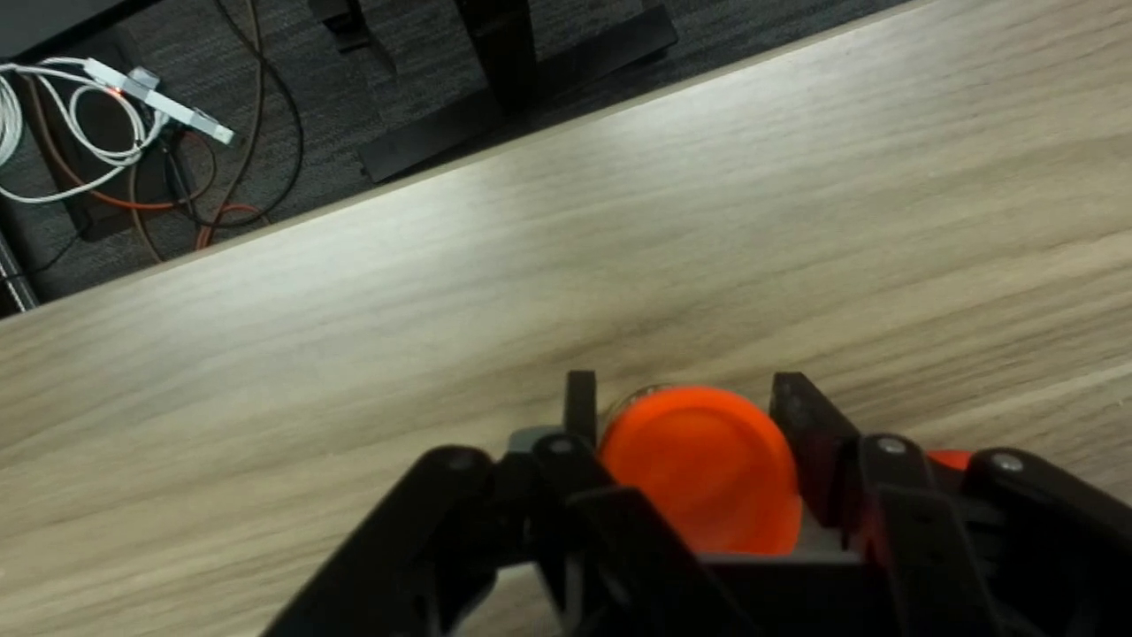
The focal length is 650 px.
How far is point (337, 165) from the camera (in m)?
1.24
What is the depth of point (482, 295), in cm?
20.2
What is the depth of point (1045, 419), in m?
0.20
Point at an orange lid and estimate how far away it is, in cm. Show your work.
Location: (693, 445)
Edges: (638, 399), (795, 542)
Apparent span = √((795 - 638)² + (542 - 399)²) = 212 px
Real span ≈ 4.9 cm
Depth = focal length · real span / apparent span = 650 · 4.9 / 212 = 15.0 cm
